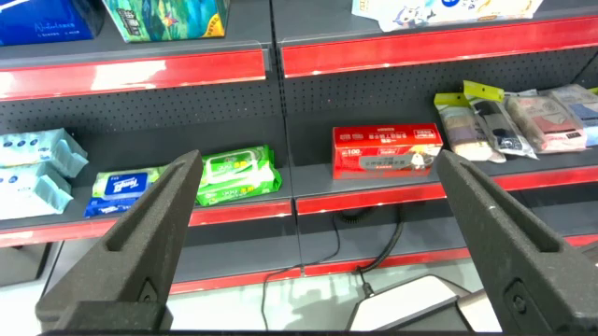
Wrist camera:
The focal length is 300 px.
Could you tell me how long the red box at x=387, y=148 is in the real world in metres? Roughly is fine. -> 0.21 m.
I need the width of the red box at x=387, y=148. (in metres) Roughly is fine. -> 0.11 m.
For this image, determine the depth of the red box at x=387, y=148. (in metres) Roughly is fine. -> 0.59 m.
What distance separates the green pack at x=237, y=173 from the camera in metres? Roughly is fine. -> 0.61 m.
